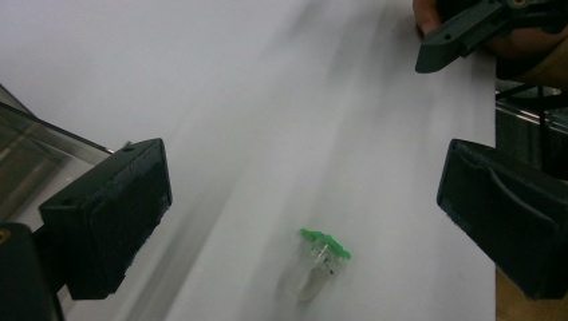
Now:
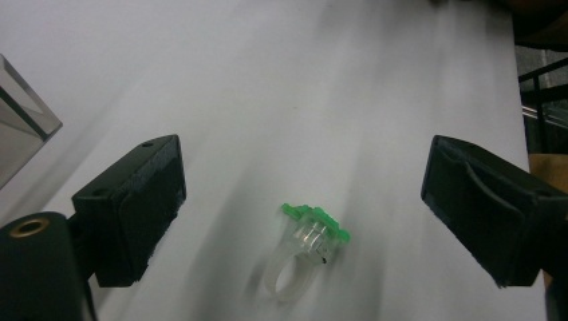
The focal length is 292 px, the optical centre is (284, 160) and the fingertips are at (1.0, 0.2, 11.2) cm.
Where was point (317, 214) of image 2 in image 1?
[327, 239]
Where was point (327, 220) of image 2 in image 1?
[334, 243]
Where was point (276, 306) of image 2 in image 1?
[296, 305]
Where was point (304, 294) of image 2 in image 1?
[316, 296]
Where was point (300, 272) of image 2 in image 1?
[314, 280]
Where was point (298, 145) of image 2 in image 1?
[312, 180]
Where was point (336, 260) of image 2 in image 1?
[340, 272]
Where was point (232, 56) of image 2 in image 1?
[259, 100]
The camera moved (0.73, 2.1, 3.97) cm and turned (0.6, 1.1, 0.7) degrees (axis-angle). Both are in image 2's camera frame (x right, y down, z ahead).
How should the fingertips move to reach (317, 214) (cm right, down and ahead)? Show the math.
Match in image 1: (327, 239)
Lens distortion: small
With the camera's turn undone = (327, 239) rotated by (-0.6, -1.1, -0.7) degrees = (322, 242)
Parallax in y = 242 - 214 = 28 px
Pixels from centre = 242 - 160 = 82 px
Depth = (focal length × move down - pixels from centre × move ahead) / parallax = (292 × 2.1 - 82 × 3.97) / 28 = (613.2 - 325.54) / 28 = 287.66 / 28 = 10.3 cm
Right of the camera = (x - centre x) × depth / focal length = (317 - 284) × 10.3 / 292 = 1.2 cm
Down from the camera = (y - centre y) × depth / focal length = (214 - 160) × 10.3 / 292 = 1.9 cm
Offset = (right, down, depth) - fingertips = (1.2, 1.9, 10.3) - (1.0, 0.2, 11.2) = (0.2, 1.7, -0.9) cm
Would the fingertips close on that exact spot? maybe
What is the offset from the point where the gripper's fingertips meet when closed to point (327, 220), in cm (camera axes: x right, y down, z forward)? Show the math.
Match in image 1: (334, 243)
Lens distortion: small, but the shift is too small to rely on once the turn is undone
Depth ≈ 10.1 cm
Right of the camera = (x - centre x) × depth / focal length = (327 - 284) × 10.1 / 292 = 1.5 cm
Down from the camera = (y - centre y) × depth / focal length = (220 - 160) × 10.1 / 292 = 2.1 cm
Offset = (right, down, depth) - fingertips = (1.5, 2.1, 10.1) - (1.0, 0.2, 11.2) = (0.5, 1.9, -1.1) cm
Would the fingertips close on that exact spot? maybe
